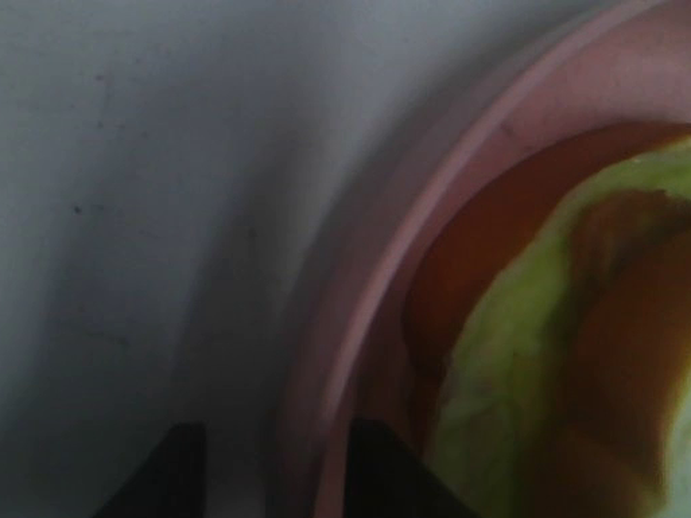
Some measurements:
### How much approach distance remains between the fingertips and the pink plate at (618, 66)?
The pink plate at (618, 66): 4.4 cm.

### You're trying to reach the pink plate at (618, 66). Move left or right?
That's right.

